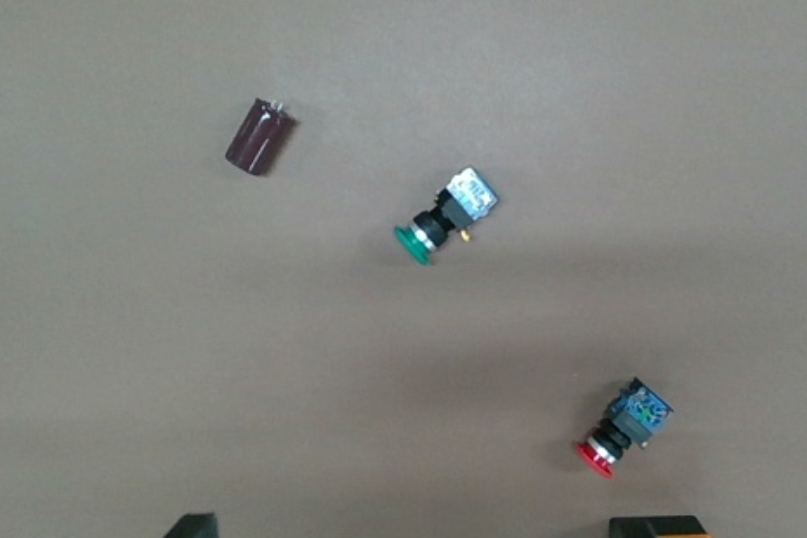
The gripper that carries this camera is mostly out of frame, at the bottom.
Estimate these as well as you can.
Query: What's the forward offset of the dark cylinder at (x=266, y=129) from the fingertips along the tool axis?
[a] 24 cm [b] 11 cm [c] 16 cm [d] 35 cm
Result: d
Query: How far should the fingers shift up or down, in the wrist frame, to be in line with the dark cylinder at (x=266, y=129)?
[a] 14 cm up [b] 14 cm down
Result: a
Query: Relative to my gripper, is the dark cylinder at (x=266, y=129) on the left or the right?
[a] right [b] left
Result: b
